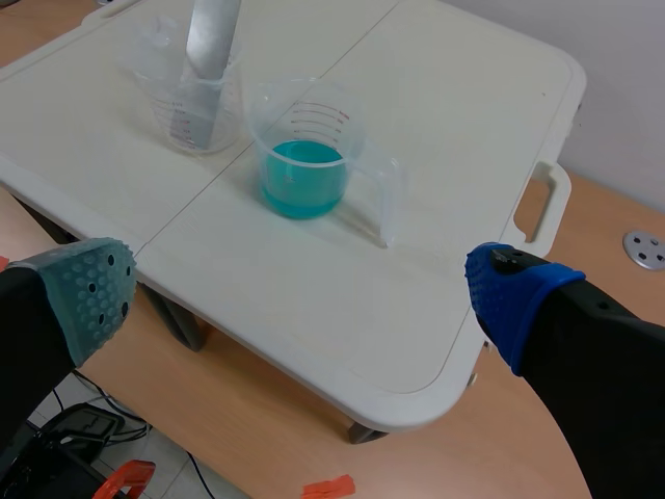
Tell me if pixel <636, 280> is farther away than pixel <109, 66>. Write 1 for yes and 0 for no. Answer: 1
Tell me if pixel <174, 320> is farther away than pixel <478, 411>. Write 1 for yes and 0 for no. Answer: 0
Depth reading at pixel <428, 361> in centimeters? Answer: 31.4
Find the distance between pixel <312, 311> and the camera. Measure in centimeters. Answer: 32.5
